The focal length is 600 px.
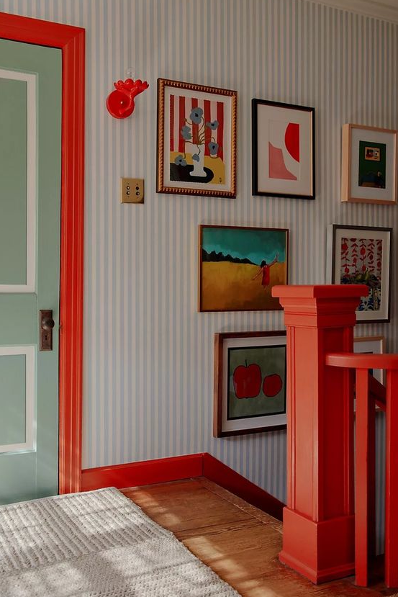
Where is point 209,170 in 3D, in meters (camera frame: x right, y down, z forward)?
(0.05, -0.59, 2.77)

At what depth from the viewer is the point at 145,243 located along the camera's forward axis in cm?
266

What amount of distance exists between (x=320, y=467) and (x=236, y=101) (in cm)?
179

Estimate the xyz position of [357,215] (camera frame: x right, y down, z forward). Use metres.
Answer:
(0.86, -0.45, 3.24)

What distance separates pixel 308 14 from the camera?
3.04 meters

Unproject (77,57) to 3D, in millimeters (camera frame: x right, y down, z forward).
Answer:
(-505, -1002, 2495)

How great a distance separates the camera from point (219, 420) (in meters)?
2.82

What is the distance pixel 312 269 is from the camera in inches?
122

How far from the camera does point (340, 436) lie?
179cm

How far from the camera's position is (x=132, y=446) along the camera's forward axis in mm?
2652

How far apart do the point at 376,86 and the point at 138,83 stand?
1.48 m

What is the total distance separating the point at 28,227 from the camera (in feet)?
7.98

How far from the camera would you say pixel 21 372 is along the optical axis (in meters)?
2.43

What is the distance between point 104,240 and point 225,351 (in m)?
0.78

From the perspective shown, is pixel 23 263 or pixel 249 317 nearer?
pixel 23 263

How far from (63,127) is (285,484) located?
2006mm

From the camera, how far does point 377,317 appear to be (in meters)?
3.30

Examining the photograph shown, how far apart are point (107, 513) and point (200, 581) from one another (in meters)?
0.62

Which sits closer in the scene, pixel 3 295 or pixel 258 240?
pixel 3 295

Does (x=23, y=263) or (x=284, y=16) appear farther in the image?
(x=284, y=16)

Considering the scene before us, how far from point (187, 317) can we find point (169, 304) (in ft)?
0.36
